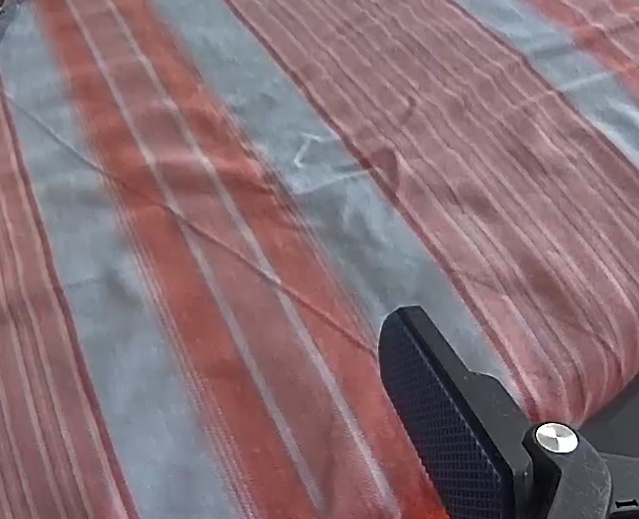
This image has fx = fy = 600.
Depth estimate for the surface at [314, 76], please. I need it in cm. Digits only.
22.1
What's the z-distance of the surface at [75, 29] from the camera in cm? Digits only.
24.6
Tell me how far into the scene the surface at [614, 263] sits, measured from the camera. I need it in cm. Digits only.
17.6
